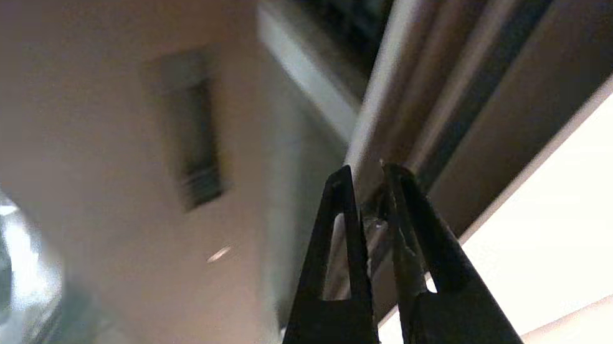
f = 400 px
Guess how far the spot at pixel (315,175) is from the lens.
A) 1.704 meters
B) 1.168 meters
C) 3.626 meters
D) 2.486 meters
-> B
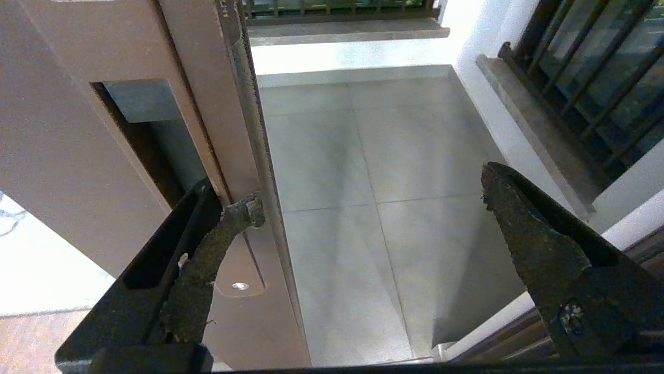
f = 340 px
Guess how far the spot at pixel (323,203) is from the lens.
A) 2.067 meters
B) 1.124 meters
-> B
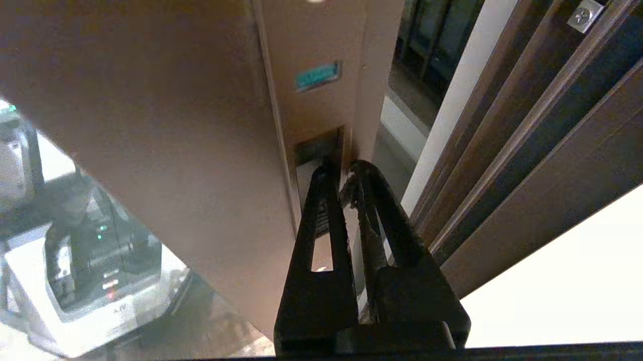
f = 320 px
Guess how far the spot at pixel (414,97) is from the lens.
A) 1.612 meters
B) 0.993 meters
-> B
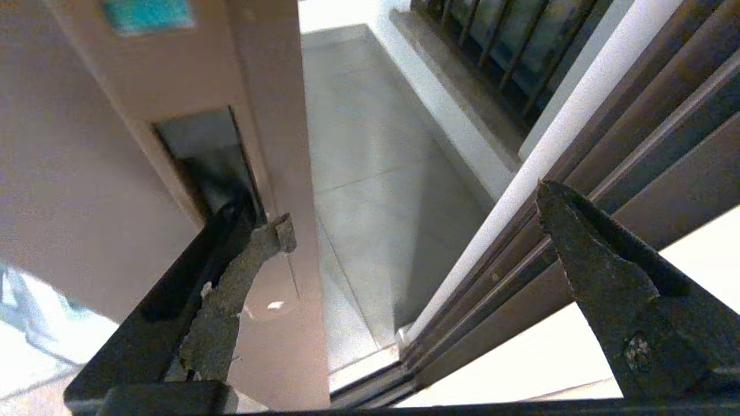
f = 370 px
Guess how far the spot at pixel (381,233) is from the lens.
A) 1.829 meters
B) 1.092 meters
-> B
